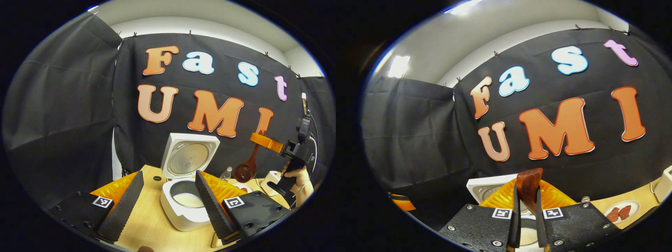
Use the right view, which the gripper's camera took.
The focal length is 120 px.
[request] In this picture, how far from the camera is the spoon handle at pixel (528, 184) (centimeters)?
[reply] It's 9.4 cm away.
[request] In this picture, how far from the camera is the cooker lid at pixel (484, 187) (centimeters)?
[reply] It's 29.0 cm away.
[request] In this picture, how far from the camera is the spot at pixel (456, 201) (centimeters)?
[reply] It's 64.9 cm away.
